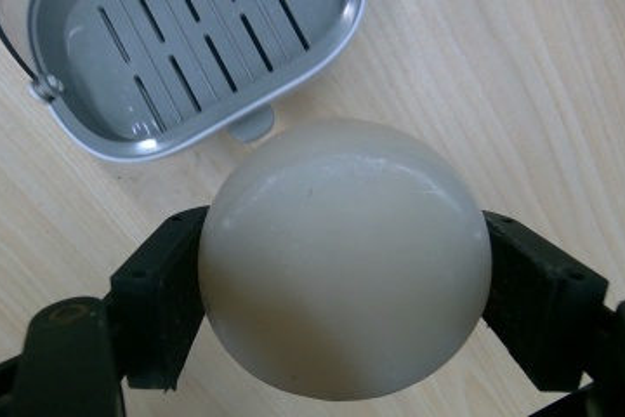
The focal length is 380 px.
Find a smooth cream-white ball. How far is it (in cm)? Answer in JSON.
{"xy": [344, 261], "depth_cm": 7.6}
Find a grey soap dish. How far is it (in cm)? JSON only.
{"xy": [155, 72], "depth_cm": 15.1}
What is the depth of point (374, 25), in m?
0.188
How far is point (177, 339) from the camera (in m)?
0.075
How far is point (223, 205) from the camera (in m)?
0.078
